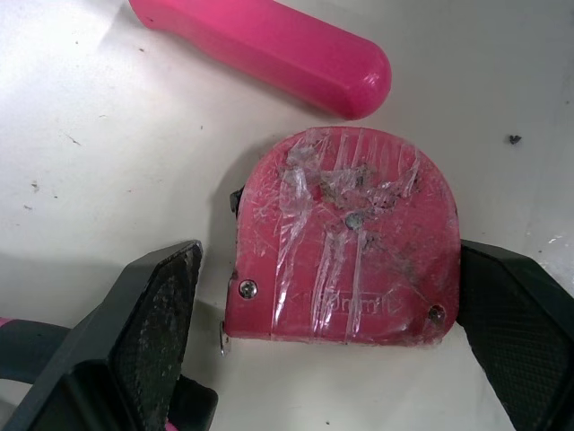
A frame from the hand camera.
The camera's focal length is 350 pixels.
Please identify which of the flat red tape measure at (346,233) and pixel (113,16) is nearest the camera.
the flat red tape measure at (346,233)
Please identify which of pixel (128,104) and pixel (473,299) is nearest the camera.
pixel (473,299)
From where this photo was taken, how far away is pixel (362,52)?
about 92 mm
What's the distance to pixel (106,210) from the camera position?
about 103 mm
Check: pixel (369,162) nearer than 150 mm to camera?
yes
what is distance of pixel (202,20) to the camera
about 93 mm
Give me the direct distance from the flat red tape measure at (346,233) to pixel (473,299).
about 35 mm
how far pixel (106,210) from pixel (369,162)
about 76 mm
